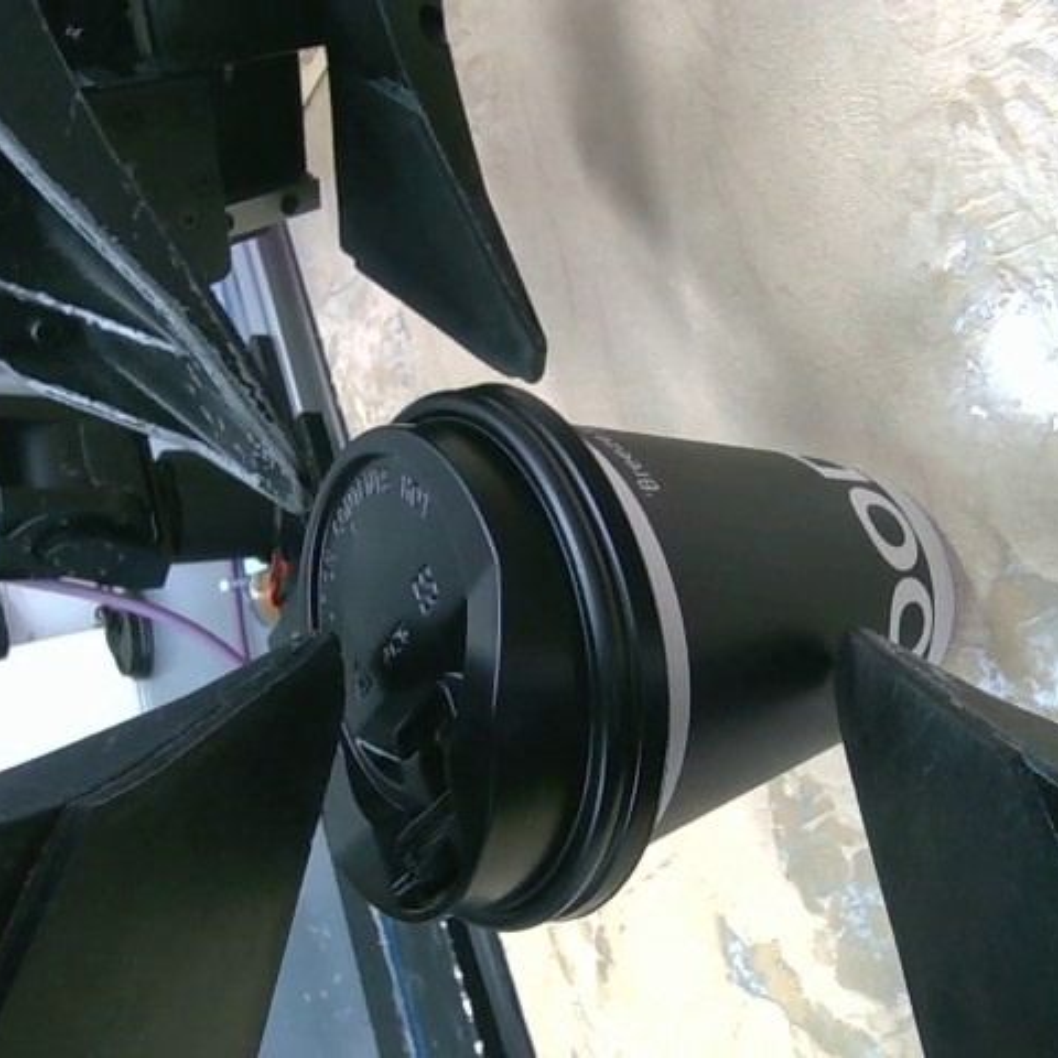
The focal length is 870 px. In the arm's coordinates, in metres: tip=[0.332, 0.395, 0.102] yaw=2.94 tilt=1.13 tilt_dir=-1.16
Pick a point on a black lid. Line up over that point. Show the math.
Black lid: pixel (505, 732)
Going straight down, the gripper lands at: (586, 646)
Error right in the image ≈ 0.023 m (as if seen from straight overhead; perspective puts the point's pixel left of the landing spot)
Error up in the image ≈ -0.006 m
Image right, in the arm's axes = (cos(yaw), sin(yaw)) = (cos(2.94), sin(2.94)) = (-0.980, 0.200)
Image up, in the arm's axes = (-sin(yaw), cos(yaw)) = (-0.200, -0.980)
Move = error right × image right + error up × image up = 0.023 × (-0.980, 0.200) + (-0.006) × (-0.200, -0.980) = (-0.021, 0.010) m
New position = tip + move = (0.332, 0.395) + (-0.021, 0.010) = (0.311, 0.405) m
Length of the move = √((-0.021)² + 0.010²) = 0.023 m
Lined up already (within 0.02 m)? 0.023 ≥ 0.02, so no
